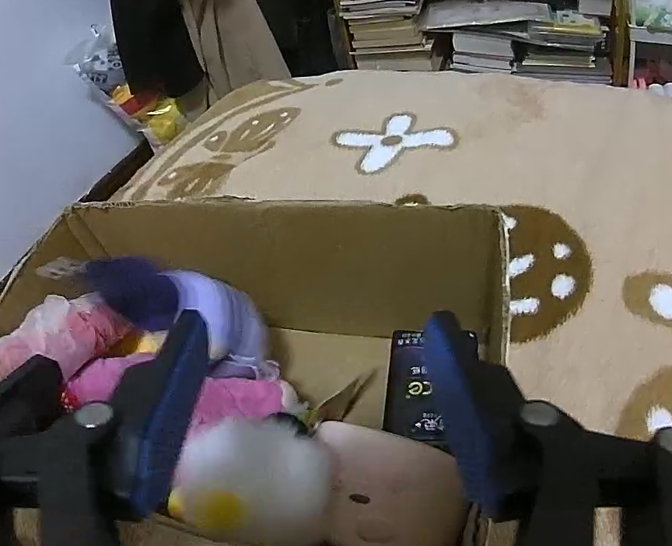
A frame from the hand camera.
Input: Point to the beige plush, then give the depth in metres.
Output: [389, 499], 0.166 m
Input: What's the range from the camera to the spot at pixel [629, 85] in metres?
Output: Roughly 0.880 m from the viewpoint.
